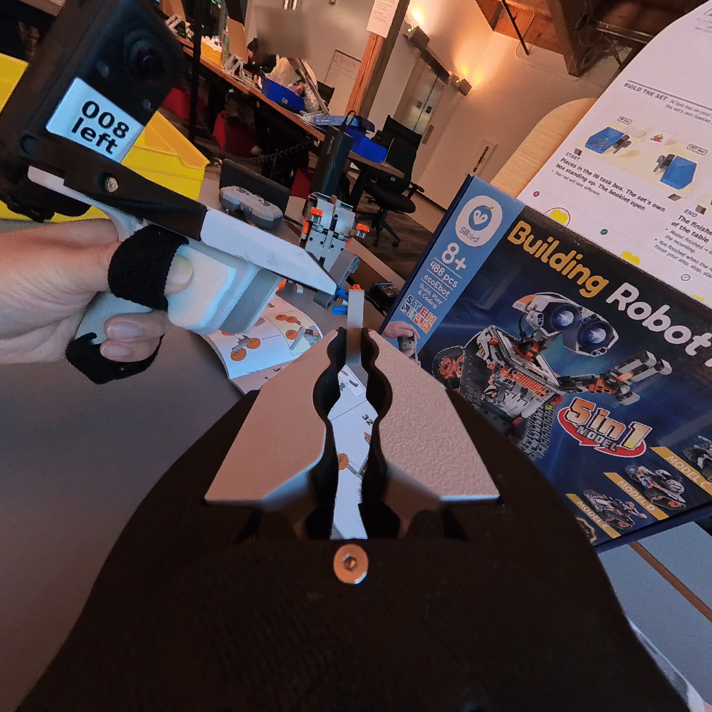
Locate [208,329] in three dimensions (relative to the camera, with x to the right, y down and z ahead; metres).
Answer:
(-0.075, -0.014, 0.151)

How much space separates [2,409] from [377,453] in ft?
0.837

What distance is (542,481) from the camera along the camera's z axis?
0.221 ft

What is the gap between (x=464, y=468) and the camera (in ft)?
0.231

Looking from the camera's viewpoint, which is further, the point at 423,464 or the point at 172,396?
the point at 172,396

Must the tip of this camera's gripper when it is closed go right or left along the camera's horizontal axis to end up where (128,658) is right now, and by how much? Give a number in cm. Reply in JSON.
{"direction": "left", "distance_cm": 2.9}

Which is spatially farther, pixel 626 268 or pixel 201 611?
pixel 626 268

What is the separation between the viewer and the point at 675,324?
0.708 ft

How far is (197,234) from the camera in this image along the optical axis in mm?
130

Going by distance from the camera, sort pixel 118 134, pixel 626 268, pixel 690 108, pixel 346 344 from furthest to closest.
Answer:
pixel 690 108, pixel 626 268, pixel 118 134, pixel 346 344

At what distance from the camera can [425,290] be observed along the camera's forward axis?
0.346 meters

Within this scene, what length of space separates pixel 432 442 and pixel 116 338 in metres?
0.174

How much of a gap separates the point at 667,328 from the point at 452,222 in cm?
19.7

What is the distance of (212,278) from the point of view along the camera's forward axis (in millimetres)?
141

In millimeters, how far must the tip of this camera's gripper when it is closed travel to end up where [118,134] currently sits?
177

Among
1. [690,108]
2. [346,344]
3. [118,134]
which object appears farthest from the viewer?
[690,108]

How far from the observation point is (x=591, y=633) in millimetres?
44

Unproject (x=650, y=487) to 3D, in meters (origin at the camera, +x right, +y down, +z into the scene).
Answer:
(0.241, 0.108, 0.244)

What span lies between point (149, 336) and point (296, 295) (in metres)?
0.270

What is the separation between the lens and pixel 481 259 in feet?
0.976

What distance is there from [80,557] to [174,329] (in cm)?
19.1

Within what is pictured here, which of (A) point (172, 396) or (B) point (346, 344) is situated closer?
(B) point (346, 344)

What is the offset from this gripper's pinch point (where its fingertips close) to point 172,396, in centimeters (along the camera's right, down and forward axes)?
(-14.7, 4.6, 8.8)

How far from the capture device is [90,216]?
340mm

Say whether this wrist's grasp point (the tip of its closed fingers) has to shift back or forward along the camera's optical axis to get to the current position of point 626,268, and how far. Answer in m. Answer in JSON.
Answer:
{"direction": "forward", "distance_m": 0.074}

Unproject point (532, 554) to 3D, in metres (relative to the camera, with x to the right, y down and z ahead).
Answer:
(0.032, 0.036, 0.055)

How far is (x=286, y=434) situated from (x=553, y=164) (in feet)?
1.458
